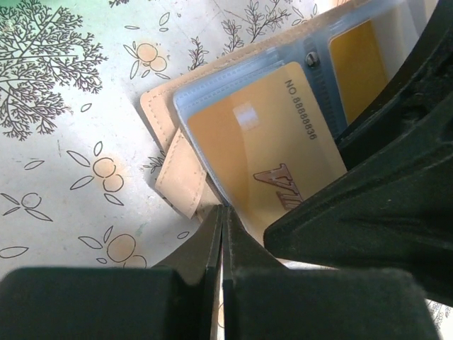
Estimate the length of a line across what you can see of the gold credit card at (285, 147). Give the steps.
Real size ≈ 5.5 cm
Opposite edges: (217, 184), (326, 125)
Apparent size = √((326 − 217)² + (184 − 125)²) = 124 px
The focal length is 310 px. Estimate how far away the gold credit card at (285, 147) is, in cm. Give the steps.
Depth = focal length × real size / apparent size = 310 × 5.5 / 124 = 13.8 cm
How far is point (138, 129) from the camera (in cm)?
14.5
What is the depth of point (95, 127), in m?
0.138
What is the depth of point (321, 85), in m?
0.136
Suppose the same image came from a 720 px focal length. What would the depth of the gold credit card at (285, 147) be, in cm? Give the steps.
Depth = focal length × real size / apparent size = 720 × 5.5 / 124 = 31.9 cm
